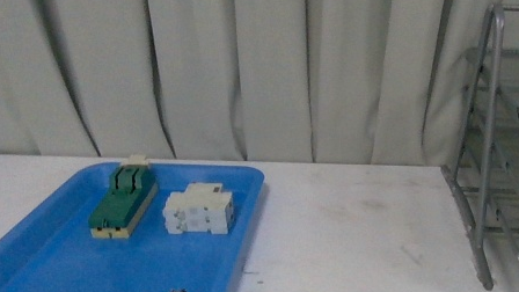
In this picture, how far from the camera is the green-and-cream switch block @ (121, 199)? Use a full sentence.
In this image, the depth of the green-and-cream switch block @ (121, 199) is roughly 57.7 cm.
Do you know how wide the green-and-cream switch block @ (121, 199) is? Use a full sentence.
Edge to edge, the green-and-cream switch block @ (121, 199) spans 5.2 cm.
